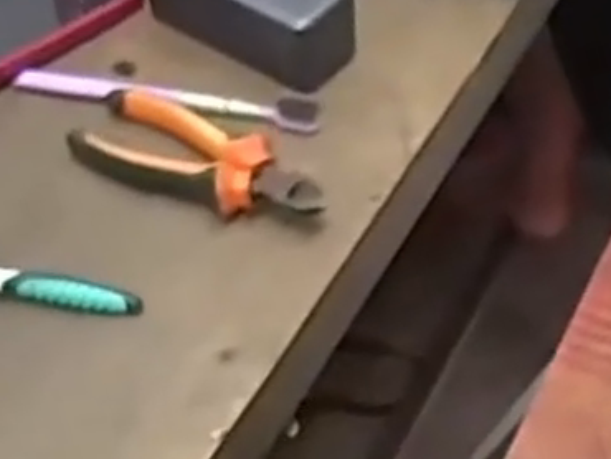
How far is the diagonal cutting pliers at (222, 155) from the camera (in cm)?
59.7
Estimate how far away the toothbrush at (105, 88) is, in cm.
62.9
